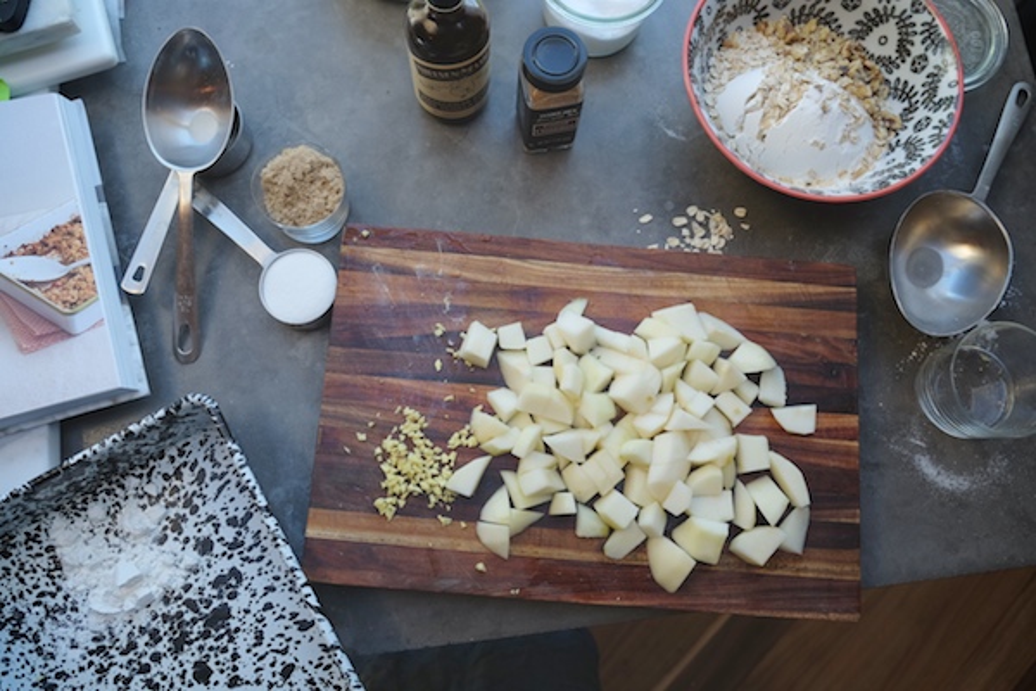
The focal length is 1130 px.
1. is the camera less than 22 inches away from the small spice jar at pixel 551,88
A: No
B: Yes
A
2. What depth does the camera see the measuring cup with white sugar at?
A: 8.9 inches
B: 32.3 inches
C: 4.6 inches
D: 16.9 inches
B
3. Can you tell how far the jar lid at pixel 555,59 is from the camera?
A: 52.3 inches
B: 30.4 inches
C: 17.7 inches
B
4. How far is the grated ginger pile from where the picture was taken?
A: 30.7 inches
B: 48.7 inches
A
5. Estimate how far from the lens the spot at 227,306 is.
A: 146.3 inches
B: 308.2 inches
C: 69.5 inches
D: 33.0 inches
D
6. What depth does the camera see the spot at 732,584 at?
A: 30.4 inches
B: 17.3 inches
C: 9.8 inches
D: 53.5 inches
A
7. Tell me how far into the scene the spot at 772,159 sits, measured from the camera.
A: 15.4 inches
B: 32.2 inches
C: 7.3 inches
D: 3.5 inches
B
